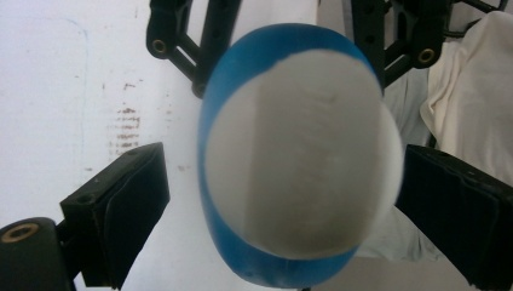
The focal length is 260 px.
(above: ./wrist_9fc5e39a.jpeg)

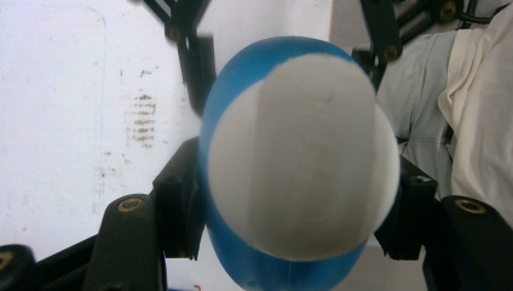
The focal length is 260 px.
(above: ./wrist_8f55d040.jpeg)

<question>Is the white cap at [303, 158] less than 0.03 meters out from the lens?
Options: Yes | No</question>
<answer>No</answer>
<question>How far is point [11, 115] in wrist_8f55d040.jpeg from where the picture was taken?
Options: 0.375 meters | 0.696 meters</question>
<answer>0.375 meters</answer>
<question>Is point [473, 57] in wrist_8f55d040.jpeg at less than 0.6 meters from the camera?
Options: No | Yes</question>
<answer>Yes</answer>
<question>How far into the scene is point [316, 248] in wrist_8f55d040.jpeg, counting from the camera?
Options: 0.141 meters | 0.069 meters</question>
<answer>0.069 meters</answer>
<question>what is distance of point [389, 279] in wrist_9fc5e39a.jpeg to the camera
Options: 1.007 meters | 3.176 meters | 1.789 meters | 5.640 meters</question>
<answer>1.007 meters</answer>
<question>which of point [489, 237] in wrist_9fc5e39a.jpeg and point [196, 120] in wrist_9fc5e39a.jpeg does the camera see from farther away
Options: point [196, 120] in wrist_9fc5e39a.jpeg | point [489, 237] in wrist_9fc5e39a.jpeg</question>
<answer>point [196, 120] in wrist_9fc5e39a.jpeg</answer>
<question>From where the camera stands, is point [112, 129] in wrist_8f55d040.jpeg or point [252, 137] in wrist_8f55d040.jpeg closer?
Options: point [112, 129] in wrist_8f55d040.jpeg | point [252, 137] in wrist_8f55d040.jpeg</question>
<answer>point [252, 137] in wrist_8f55d040.jpeg</answer>
